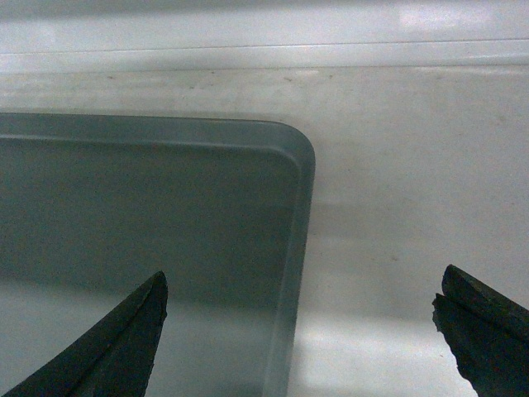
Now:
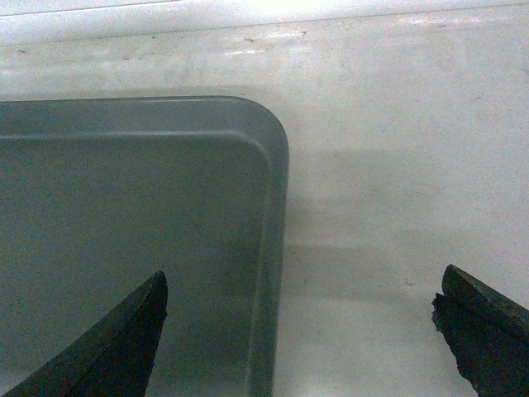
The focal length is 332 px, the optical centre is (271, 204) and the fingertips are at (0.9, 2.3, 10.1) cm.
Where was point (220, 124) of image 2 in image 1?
[264, 141]
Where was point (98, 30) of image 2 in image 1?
[170, 64]
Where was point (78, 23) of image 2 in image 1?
[155, 59]
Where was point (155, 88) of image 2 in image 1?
[214, 112]
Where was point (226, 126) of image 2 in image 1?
[269, 143]
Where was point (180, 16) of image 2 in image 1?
[234, 58]
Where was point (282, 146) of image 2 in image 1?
[309, 160]
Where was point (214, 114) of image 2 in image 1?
[261, 134]
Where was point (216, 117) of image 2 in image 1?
[262, 136]
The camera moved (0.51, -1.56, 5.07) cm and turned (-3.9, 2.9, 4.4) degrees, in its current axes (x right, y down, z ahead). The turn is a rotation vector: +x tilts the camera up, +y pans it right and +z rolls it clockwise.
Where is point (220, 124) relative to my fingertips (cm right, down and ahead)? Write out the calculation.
Same point in image 1: (264, 141)
Lens distortion: small
Corrected for the turn = (264, 141) rotated by (3.9, -2.9, -4.4) degrees = (241, 118)
Disparity in x = 241 − 220 = 21 px
Pixels from centre = 241 − 271 = -30 px
Depth = (focal length × move right − pixels from centre × move ahead) ÷ disparity = (332 × 0.51 − (-30) × 5.07) ÷ 21 = (169.32 − (-152.1)) ÷ 21 = 321.42 ÷ 21 = 15.3 cm
Right of the camera = (x − centre x) × depth ÷ focal length = (220 − 271) × 15.3 ÷ 332 = -2.4 cm
Down from the camera = (y − centre y) × depth ÷ focal length = (124 − 204) × 15.3 ÷ 332 = -3.7 cm
Offset = (right, down, depth) − fingertips = (-2.4, -3.7, 15.3) − (0.9, 2.3, 10.1) = (-3.3, -6.0, 5.2) cm
Between the fingers? no
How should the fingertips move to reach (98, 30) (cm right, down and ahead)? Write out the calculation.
Same point in image 1: (170, 64)
Lens distortion: small
Corrected for the turn = (170, 64) rotated by (3.9, -2.9, -4.4) degrees = (136, 43)
Disparity in x = 136 − 98 = 38 px
Pixels from centre = 136 − 271 = -135 px
Depth = (focal length × move right − pixels from centre × move ahead) ÷ disparity = (332 × 0.51 − (-135) × 5.07) ÷ 38 = (169.32 − (-684.45)) ÷ 38 = 853.77 ÷ 38 = 22.5 cm
Right of the camera ≈ -11.9 cm
Down from the camera ≈ -12.0 cm
Offset = (right, down, depth) − fingertips = (-11.9, -12.0, 22.5) − (0.9, 2.3, 10.1) = (-12.8, -14.3, 12.4) cm
Between the fingers? no
